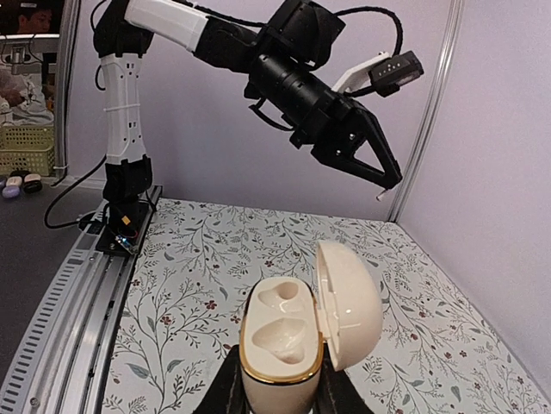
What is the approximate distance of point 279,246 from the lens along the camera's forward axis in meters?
0.628

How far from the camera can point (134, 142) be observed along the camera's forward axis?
462 millimetres

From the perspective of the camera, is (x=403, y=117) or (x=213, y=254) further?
(x=403, y=117)

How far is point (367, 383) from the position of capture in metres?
0.346

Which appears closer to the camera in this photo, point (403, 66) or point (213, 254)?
point (403, 66)

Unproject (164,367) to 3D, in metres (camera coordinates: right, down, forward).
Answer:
(-0.139, 0.202, 0.309)

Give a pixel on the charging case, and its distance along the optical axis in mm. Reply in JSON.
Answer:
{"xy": [275, 392], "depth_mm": 61}

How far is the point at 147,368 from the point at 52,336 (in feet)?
0.467

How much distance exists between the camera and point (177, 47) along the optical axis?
0.606 m

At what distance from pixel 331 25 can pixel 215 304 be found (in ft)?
1.351

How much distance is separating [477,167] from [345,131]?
0.568 m

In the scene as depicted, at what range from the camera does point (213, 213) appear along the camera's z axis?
69.2 centimetres

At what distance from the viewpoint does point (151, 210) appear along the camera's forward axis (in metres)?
0.634

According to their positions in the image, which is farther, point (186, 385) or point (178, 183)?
point (178, 183)

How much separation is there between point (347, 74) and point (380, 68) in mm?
33

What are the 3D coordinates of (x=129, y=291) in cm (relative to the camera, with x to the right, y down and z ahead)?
(-22.9, 13.4, 40.7)

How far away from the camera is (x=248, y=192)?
32.07 inches

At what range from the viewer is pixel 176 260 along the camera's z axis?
50.6 centimetres
